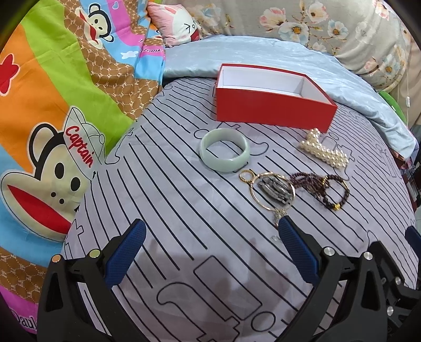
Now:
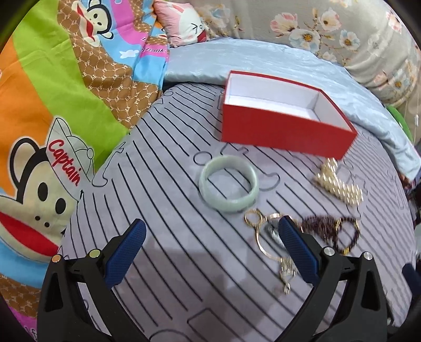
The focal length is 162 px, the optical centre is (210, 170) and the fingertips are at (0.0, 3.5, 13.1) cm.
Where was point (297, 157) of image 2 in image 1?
[284, 130]
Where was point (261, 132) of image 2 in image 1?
[251, 112]
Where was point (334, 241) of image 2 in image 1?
[324, 196]
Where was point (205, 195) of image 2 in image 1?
[205, 160]
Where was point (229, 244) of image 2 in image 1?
[228, 198]
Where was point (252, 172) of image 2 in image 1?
[244, 141]
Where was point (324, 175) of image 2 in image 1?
[308, 141]
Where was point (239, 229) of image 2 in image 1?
[236, 185]
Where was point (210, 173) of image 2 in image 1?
[209, 144]
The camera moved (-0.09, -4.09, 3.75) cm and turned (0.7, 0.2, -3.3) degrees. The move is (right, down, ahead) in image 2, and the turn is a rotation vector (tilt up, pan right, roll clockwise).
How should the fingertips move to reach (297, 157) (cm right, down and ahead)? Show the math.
In image 1: (284, 130)
Lens distortion: too large to triangulate
Estimated depth ~ 22.9 cm
Right of the camera ~ 13.7 cm
Down from the camera ~ -2.1 cm
Offset = (right, down, depth) - fingertips = (13.7, -2.1, 22.9) - (0.0, 3.5, 13.1) = (13.7, -5.6, 9.8) cm
Between the fingers? no
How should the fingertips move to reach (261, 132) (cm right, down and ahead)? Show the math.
In image 1: (251, 112)
Lens distortion: too large to triangulate
Estimated depth ~ 22.4 cm
Right of the camera ~ 7.4 cm
Down from the camera ~ -5.5 cm
Offset = (right, down, depth) - fingertips = (7.4, -5.5, 22.4) - (0.0, 3.5, 13.1) = (7.4, -9.0, 9.3) cm
Between the fingers? no
